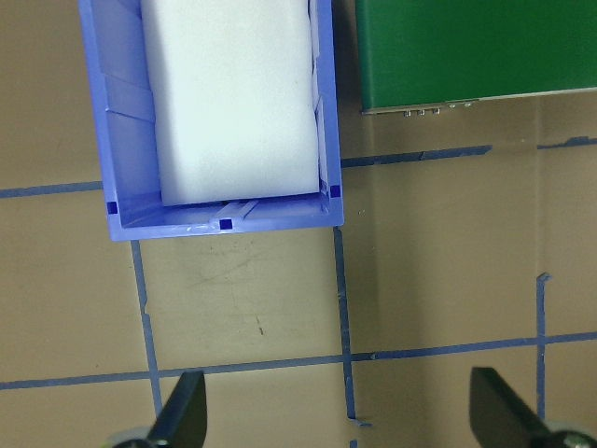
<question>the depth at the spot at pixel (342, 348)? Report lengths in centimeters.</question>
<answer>about 60.0 cm</answer>
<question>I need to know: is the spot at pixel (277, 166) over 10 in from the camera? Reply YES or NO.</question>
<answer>YES</answer>
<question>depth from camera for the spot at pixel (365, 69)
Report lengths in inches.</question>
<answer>about 18.2 in</answer>
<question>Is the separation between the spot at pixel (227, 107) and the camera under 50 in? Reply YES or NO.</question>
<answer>YES</answer>
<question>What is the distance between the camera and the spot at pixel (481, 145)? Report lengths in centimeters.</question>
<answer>about 55.4 cm</answer>
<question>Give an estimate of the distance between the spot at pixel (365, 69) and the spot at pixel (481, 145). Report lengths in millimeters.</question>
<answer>about 198 mm</answer>
